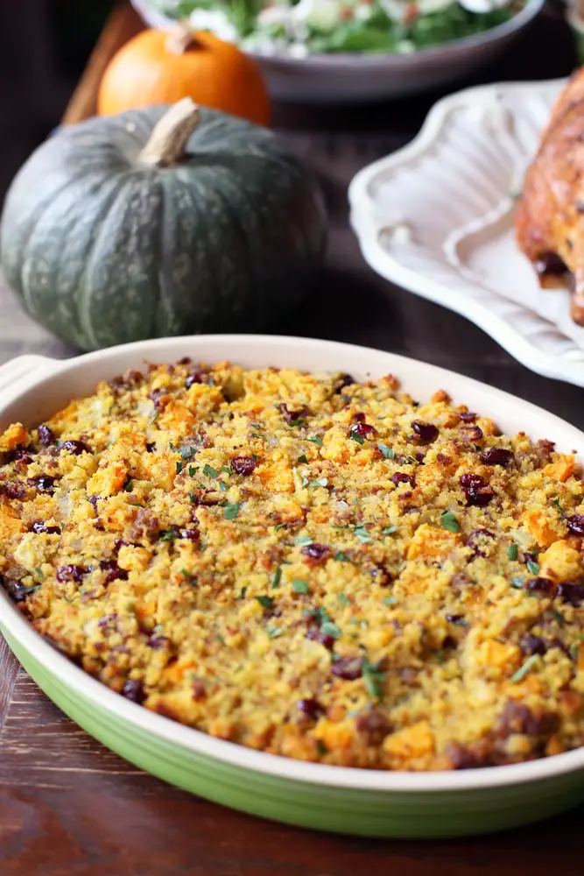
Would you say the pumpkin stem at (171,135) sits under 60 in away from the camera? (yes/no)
Yes

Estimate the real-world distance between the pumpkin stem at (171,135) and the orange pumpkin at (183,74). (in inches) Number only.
6.0

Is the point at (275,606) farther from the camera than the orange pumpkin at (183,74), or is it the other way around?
orange pumpkin at (183,74)

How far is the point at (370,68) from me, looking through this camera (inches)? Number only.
40.8

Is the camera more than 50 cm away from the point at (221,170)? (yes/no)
Yes

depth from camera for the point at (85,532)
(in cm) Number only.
69.8

